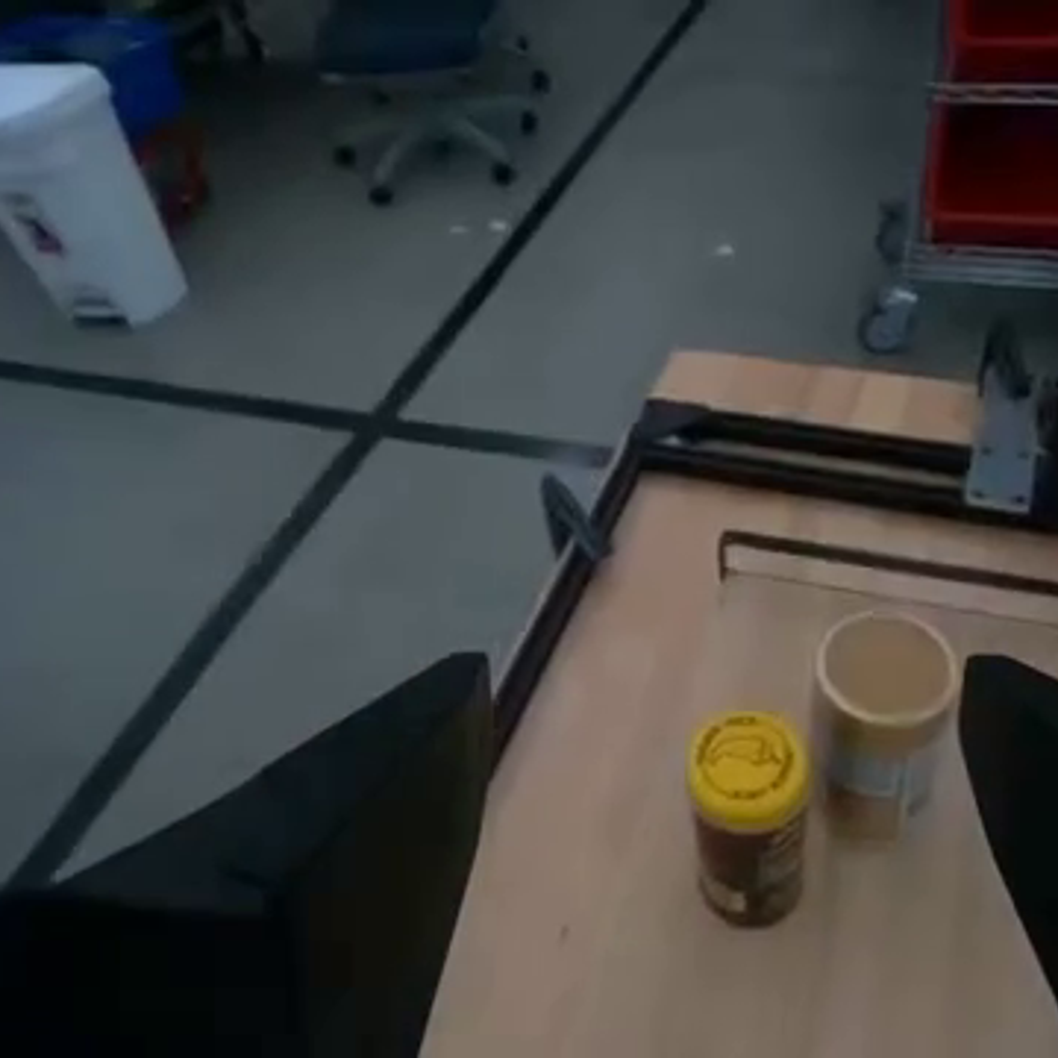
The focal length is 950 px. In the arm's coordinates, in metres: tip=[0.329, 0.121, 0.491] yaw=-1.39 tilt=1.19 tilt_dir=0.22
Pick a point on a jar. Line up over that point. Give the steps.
Jar: at (745, 747)
Going straight down, the gripper lands: below the picture
Error right in the picture ≈ 0.008 m
Error up in the picture ≈ 0.154 m
Picture right, in the arm's axes = (cos(yaw), sin(yaw)) = (cos(-1.39), sin(-1.39)) = (0.180, -0.984)
Picture up, in the arm's axes = (-sin(yaw), cos(yaw)) = (0.984, 0.180)
Move = error right × picture right + error up × picture up = 0.008 × (0.180, -0.984) + 0.154 × (0.984, 0.180) = (0.153, 0.020) m
Goal = tip + move = (0.329, 0.121) + (0.153, 0.020) = (0.482, 0.141) m
Distance to move = √(0.153² + 0.020²) = 0.154 m
Lined up to begin with (within 0.02 m)? 0.154 ≥ 0.02, so no
